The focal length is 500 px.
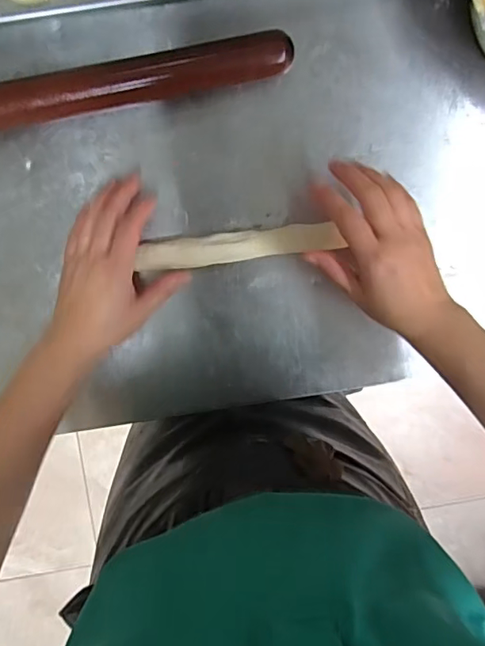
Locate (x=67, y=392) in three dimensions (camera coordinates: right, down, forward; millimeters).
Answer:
(-140, 54, 403)

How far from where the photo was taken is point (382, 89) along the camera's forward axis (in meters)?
0.47

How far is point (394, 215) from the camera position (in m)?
0.39

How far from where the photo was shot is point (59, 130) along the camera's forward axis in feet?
1.45

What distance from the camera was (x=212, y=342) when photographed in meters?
0.50

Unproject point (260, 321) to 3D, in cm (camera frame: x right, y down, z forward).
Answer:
(1.8, -0.3, 49.6)

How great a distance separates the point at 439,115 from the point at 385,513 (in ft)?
1.23

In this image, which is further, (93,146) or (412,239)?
(93,146)

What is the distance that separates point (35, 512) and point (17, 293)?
114.4 centimetres

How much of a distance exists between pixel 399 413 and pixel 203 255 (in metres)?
1.20

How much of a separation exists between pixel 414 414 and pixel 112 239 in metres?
1.28

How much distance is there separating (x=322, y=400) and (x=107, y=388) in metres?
0.33

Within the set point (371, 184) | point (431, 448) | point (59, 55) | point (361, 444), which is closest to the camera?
point (371, 184)

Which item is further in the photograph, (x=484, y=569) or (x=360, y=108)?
(x=484, y=569)

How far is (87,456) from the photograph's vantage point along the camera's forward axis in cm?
141.6

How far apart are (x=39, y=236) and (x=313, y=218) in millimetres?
262

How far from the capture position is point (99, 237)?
421 millimetres

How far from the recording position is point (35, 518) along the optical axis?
4.642 ft

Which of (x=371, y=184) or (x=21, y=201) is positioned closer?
(x=371, y=184)

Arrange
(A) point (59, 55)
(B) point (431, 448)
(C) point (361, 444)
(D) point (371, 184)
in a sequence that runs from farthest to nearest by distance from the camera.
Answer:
1. (B) point (431, 448)
2. (C) point (361, 444)
3. (A) point (59, 55)
4. (D) point (371, 184)

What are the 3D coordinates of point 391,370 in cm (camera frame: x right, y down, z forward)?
(15.4, 4.6, 52.2)

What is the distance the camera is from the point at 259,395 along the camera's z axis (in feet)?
1.71

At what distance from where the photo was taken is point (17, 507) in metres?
0.37
